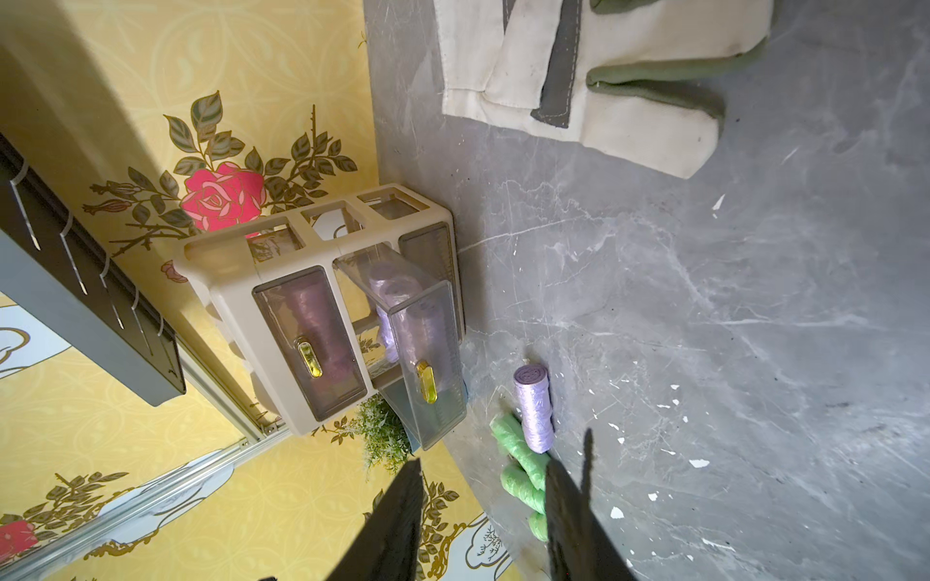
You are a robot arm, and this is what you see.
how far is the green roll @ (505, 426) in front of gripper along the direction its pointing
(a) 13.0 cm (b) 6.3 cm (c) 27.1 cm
c
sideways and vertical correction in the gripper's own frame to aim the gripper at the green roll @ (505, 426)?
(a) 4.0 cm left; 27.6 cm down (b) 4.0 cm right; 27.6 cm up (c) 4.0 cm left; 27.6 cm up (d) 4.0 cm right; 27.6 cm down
d
